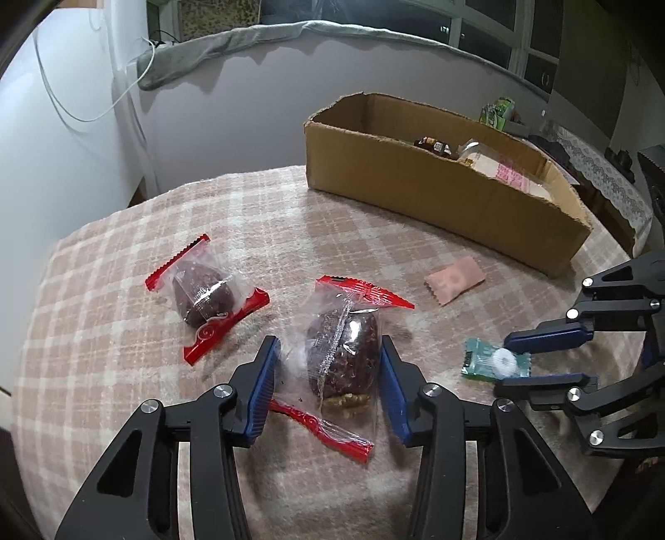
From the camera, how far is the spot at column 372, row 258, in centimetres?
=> 17.3 centimetres
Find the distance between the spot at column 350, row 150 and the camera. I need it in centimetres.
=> 17.1 centimetres
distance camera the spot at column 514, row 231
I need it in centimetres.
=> 15.6 centimetres
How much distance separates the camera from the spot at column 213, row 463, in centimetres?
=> 4.6 centimetres
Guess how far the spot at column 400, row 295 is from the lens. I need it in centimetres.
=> 15.4 centimetres
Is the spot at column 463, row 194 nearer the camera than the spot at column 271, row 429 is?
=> no
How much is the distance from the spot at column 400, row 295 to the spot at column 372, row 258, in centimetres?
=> 3.4 centimetres
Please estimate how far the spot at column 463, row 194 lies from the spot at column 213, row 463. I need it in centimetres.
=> 19.7 centimetres
